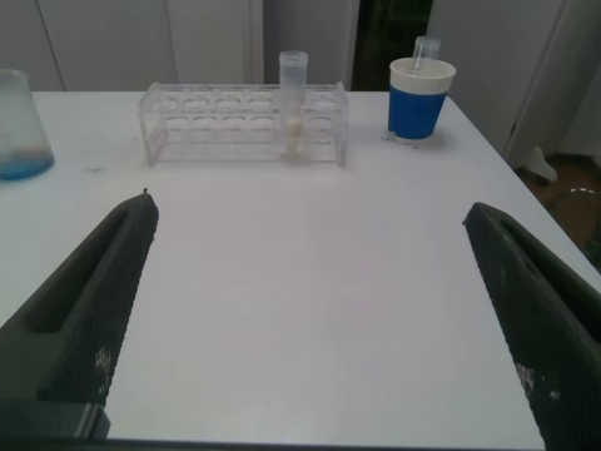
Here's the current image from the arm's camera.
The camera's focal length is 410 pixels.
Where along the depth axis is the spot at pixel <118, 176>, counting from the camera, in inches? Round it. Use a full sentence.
The depth of the spot at pixel <118, 176> is 18 inches.
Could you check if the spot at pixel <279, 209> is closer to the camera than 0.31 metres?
no
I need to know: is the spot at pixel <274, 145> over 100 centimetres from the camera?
no
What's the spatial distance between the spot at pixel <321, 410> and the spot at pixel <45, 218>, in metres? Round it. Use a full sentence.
A straight line from the spot at pixel <321, 410> to the spot at pixel <45, 218> would be 0.33 metres long.
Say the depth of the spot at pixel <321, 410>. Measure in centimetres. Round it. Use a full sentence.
The spot at pixel <321, 410> appears at a camera distance of 25 centimetres.
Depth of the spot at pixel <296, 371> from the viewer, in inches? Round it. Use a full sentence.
The spot at pixel <296, 371> has a depth from the camera of 11 inches.
